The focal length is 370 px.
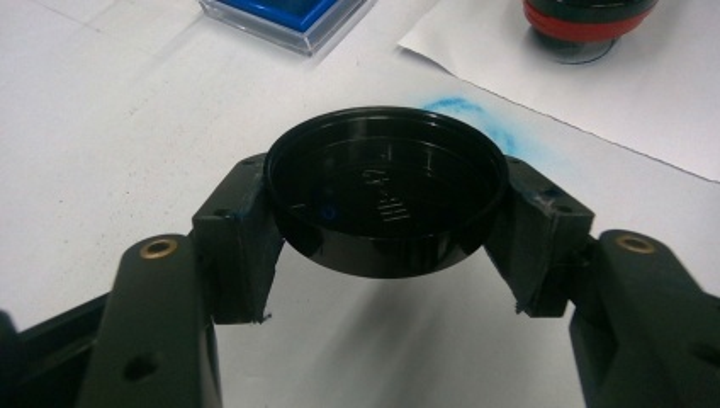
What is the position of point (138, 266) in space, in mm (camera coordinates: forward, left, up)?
(64, 39, -11)

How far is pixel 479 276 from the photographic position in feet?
0.428

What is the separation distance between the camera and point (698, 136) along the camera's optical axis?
0.143 m

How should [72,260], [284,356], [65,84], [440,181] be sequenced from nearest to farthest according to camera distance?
[440,181]
[284,356]
[72,260]
[65,84]

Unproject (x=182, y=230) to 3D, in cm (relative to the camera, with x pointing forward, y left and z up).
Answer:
(15.6, 7.6, -1.1)

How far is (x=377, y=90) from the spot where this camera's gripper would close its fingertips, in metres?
0.086

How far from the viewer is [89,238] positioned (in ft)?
0.528

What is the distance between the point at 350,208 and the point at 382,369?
2.41 inches

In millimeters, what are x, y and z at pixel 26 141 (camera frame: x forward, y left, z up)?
(196, 179, 33)

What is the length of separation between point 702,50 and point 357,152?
173 mm

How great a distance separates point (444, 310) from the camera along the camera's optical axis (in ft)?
0.417

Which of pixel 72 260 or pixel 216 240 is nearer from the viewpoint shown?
pixel 216 240

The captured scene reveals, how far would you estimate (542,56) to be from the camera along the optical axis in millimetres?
173

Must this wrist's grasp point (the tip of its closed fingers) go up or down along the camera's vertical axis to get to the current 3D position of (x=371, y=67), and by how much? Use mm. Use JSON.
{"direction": "up", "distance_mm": 65}

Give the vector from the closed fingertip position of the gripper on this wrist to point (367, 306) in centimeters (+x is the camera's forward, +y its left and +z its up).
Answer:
(2.3, 0.2, -4.1)

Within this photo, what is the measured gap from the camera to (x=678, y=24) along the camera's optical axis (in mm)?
170

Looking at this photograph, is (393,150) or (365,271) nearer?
(365,271)

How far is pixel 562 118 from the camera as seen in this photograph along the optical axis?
0.156 meters

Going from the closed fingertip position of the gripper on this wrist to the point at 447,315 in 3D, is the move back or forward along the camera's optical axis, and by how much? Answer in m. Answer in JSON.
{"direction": "forward", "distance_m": 0.018}

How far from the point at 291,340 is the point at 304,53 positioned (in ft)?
0.476

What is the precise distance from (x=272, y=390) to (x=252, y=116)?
123mm

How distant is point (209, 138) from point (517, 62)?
0.498 feet

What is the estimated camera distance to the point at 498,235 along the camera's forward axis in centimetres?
8.8

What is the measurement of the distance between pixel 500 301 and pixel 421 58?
0.122 meters

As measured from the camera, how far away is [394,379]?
4.68 inches

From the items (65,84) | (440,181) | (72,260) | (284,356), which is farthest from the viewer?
(65,84)

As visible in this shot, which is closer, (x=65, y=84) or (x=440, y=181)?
(x=440, y=181)
